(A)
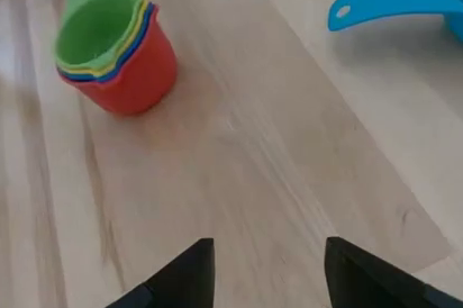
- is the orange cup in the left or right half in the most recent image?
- left
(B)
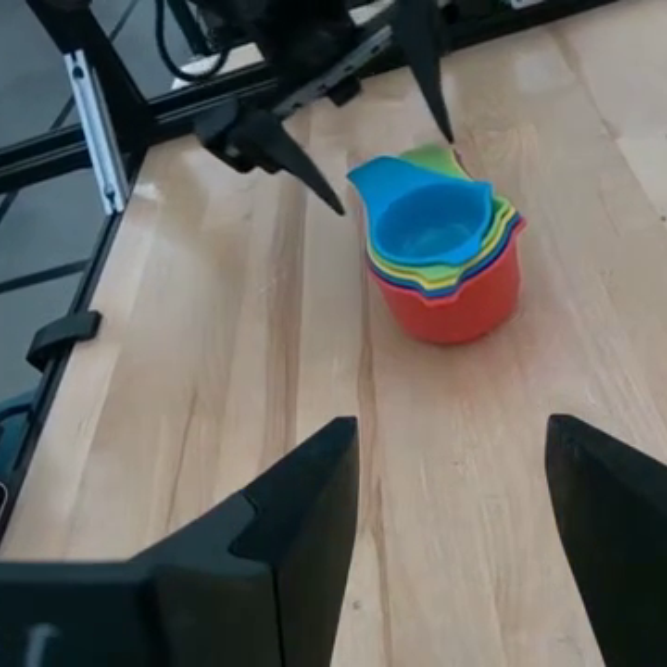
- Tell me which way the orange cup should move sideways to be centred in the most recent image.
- left
